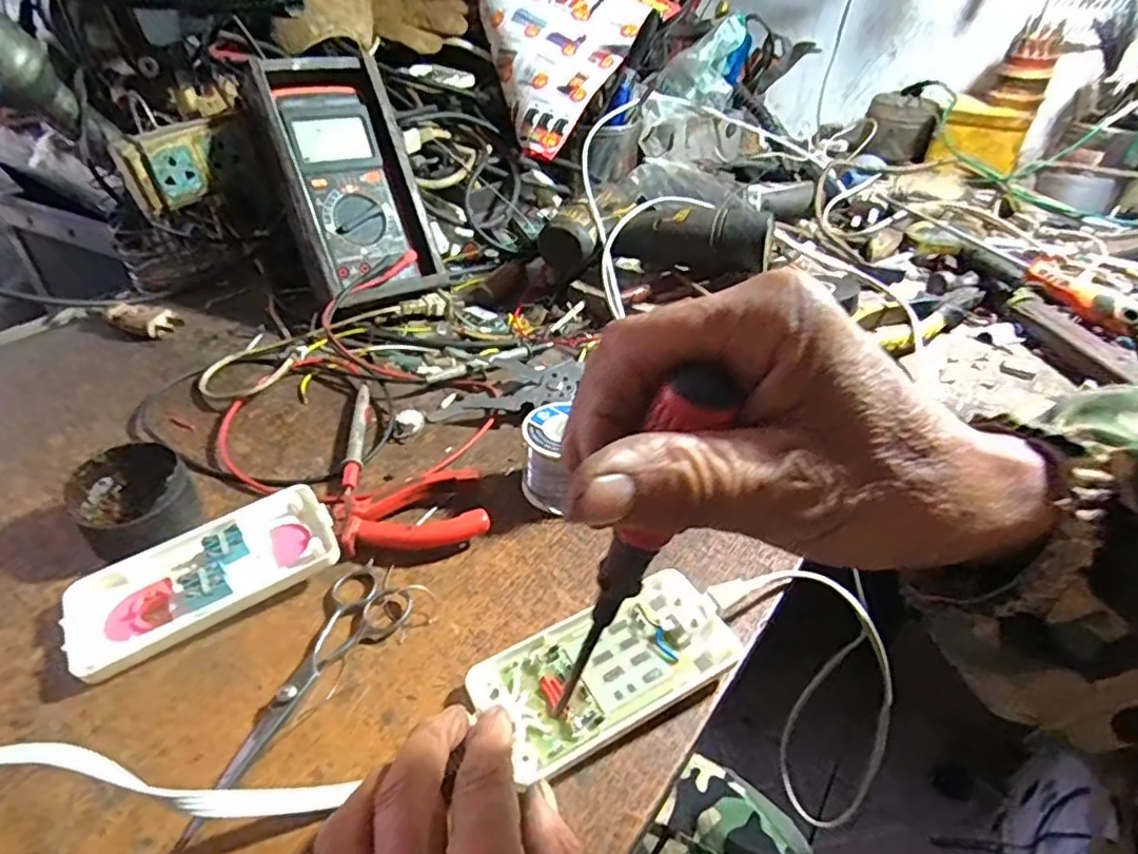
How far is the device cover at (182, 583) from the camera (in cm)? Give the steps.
Edge pixels: (62, 646), (329, 512)
Physical size ≈ 15.7 cm
Size in pixels = √((329 - 62)² + (646 - 512)²) = 299 px
Focal length ≈ 640 px
Depth = focal length · physical size / size in pixels = 640 · 15.7 / 299 = 33.6 cm
